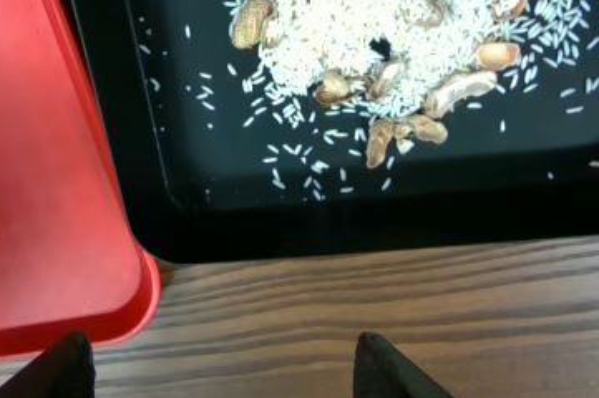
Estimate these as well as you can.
Prompt: Tell me the gap between the fingertips and the black tray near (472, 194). Give it in cm. Just the number.
Response: 21.1

